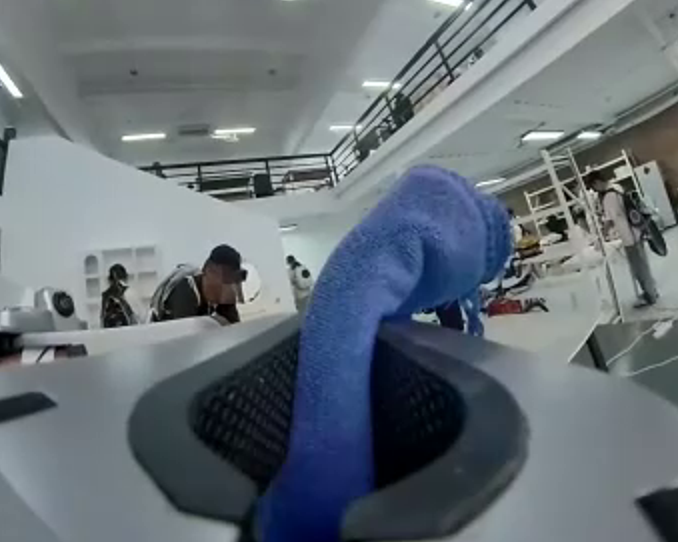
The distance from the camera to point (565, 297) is 3.16 metres.
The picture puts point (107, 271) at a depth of 3.36 metres.
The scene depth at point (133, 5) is 3.14 metres.
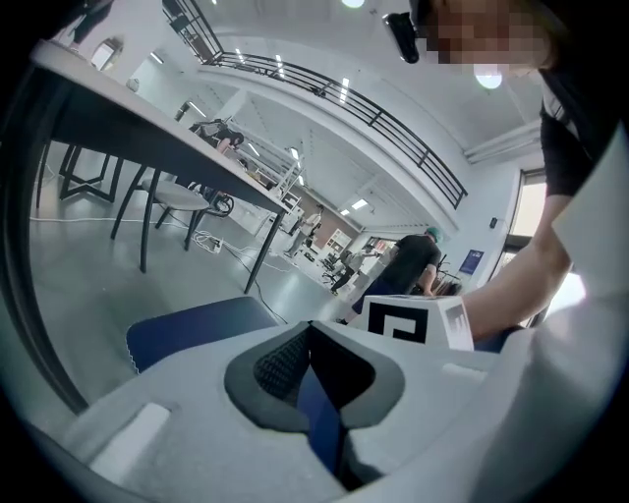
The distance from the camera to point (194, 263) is 0.95 metres.
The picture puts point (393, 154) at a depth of 2.19 metres.
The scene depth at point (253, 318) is 0.38 metres.
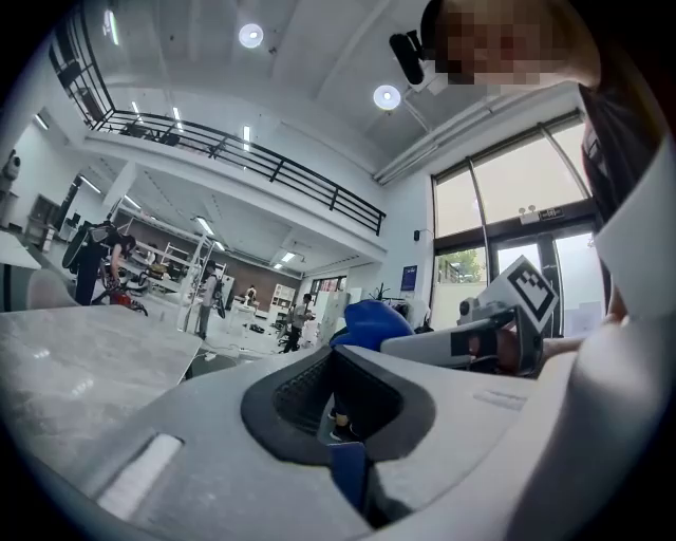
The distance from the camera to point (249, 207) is 2.47 metres.
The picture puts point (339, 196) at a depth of 3.35 metres.
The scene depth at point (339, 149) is 3.58 metres.
